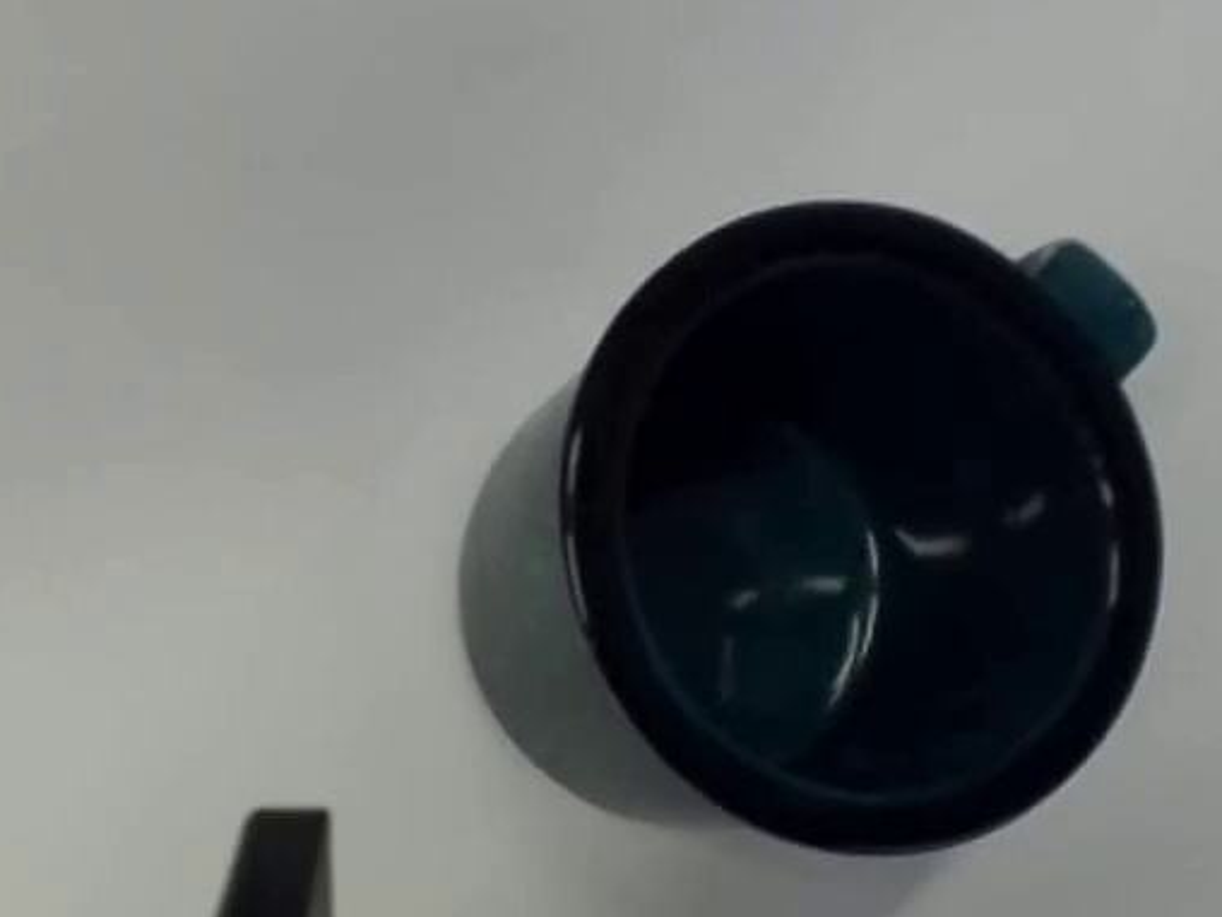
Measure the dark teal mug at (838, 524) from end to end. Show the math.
True size: about 12.8 cm
Edge pixels: (495, 461), (1158, 583)
Apparent size = sqrt((1158 - 495)^2 + (583 - 461)^2) = 674 px
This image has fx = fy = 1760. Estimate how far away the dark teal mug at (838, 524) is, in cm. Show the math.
Distance from the camera = focal length * true size / apparent size = 1760 * 12.8 / 674 = 33.4 cm
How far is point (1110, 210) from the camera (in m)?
0.404
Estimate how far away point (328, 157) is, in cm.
36.1
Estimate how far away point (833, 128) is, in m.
0.389
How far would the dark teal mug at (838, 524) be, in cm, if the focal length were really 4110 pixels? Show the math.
Distance from the camera = focal length * true size / apparent size = 4110 * 12.8 / 674 = 78.1 cm
